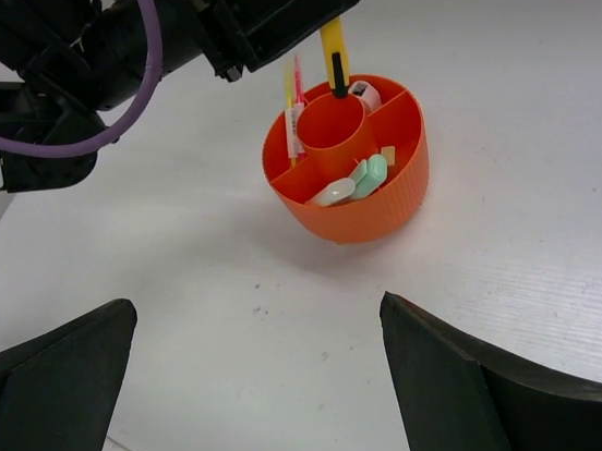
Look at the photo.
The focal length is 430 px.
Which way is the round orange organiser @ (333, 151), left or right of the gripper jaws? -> right
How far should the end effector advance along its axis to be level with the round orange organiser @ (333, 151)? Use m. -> 0.210
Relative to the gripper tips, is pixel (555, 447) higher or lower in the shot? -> lower
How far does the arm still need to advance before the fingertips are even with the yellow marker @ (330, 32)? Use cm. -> 22.7
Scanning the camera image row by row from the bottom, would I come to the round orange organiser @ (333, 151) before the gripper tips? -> no
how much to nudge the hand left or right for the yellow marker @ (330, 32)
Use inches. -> right 1.9
